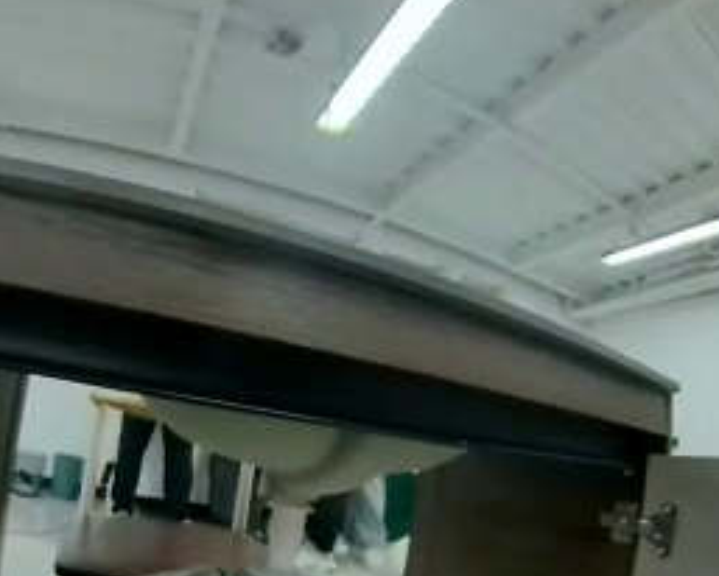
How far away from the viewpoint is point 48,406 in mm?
2064

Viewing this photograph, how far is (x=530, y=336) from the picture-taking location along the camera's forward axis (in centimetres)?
31.3

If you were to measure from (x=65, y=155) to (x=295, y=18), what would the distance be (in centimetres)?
190.3

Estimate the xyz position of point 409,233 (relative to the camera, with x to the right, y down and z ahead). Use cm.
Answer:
(46.9, -50.4, 412.0)

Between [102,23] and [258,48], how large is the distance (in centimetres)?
91.4

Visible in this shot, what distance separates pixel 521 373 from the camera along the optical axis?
304mm

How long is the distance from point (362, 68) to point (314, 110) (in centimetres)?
77.8

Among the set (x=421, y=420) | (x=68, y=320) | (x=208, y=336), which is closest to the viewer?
(x=68, y=320)

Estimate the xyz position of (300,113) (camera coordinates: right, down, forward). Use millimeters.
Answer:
(-347, -1195, 2855)

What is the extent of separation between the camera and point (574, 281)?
4.868 metres

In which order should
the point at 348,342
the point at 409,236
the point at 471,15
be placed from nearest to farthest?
the point at 348,342 → the point at 471,15 → the point at 409,236

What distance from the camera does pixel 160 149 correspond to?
2849 mm

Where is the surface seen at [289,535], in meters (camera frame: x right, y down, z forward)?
(-0.071, 0.306, 0.467)

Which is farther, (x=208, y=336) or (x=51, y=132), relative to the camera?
(x=51, y=132)

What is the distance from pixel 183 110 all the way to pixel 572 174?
9.255ft

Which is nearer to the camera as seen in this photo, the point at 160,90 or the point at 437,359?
the point at 437,359

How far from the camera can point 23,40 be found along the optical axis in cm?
191.6

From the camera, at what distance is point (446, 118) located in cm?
291.2

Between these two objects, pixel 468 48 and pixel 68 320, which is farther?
pixel 468 48

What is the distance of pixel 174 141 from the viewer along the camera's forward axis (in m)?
2.784

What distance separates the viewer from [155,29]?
208.6cm

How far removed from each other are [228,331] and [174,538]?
64.4cm

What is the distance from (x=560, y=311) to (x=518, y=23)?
11.905 feet
